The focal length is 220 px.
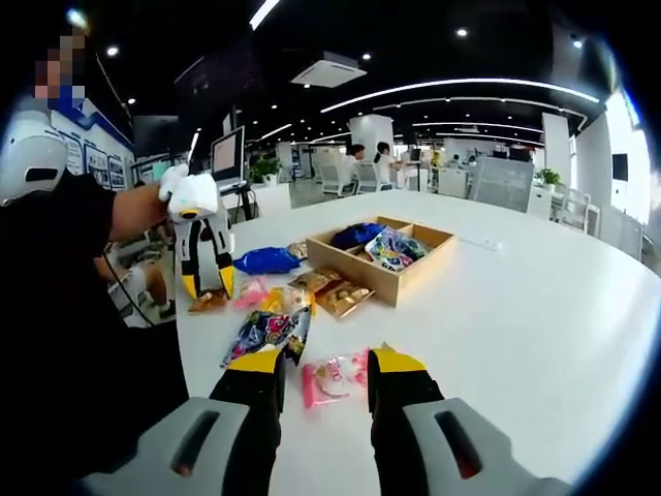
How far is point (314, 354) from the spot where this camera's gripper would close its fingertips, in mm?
93

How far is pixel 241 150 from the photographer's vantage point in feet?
2.540

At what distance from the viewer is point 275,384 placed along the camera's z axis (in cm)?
7.6

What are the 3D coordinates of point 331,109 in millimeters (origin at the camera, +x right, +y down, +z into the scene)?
(105, -3406, 4371)

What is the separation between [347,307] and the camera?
258 millimetres

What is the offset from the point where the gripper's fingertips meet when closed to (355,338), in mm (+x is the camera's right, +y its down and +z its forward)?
(20, 37, 92)

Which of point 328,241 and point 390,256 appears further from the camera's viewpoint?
point 328,241

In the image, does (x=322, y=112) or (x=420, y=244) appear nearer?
(x=420, y=244)

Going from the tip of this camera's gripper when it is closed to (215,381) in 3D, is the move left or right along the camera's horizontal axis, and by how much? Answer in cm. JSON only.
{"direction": "left", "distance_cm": 12.2}

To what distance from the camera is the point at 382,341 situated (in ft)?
0.689

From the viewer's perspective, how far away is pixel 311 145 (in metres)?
5.119

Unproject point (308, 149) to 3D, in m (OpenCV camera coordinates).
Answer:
(-0.470, -2.643, 5.139)

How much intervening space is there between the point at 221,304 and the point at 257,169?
215.7cm

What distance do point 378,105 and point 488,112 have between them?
9.992 feet

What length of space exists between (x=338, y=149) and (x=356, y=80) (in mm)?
1909

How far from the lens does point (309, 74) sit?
8.412 ft

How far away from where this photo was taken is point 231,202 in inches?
72.18

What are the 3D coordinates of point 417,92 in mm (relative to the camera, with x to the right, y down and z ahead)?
(2060, -3609, 3612)

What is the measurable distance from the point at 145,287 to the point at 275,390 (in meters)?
1.280

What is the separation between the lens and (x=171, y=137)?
1.174 metres

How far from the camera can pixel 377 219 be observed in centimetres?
49.6

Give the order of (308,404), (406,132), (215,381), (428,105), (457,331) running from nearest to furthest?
(308,404), (215,381), (457,331), (406,132), (428,105)

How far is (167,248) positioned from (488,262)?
3945 millimetres

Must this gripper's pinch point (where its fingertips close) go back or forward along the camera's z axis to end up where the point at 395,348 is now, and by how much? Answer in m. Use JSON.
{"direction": "forward", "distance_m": 0.071}

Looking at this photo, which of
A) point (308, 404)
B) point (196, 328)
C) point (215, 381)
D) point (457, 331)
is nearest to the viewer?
point (308, 404)

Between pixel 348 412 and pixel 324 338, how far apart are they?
94mm

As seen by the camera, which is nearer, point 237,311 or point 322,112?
point 237,311
